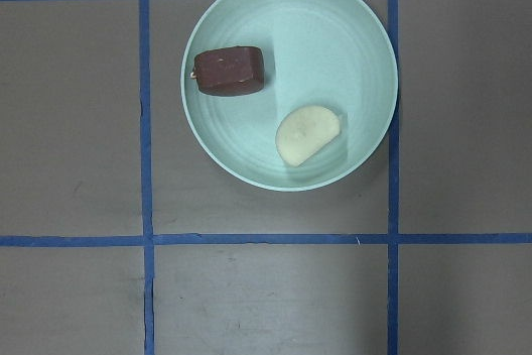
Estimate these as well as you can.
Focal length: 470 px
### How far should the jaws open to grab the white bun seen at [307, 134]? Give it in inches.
1.6 inches.

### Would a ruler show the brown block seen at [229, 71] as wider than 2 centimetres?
Yes.

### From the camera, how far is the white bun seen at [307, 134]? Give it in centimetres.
42.0 centimetres.

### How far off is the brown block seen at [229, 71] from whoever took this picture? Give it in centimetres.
37.9 centimetres.

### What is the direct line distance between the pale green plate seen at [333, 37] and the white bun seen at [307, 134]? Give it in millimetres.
89 millimetres.

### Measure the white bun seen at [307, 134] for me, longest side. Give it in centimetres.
6.0 centimetres.

